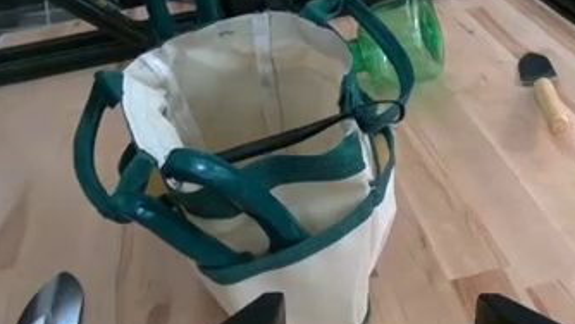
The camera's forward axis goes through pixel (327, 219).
In metres, how far is the small trowel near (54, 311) from the fingertips along x, y and z, given camera axes x right, y down, z forward? Positive values mean it lies in that axis's positive direction from the fingertips.
(-0.212, 0.048, 0.283)

Could you work out the 3D offset from the gripper's fingertips to the wooden handle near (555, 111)? Three numbers please, in metres, along the camera axes: x right, y down, z forward.
(0.186, -0.115, 0.387)

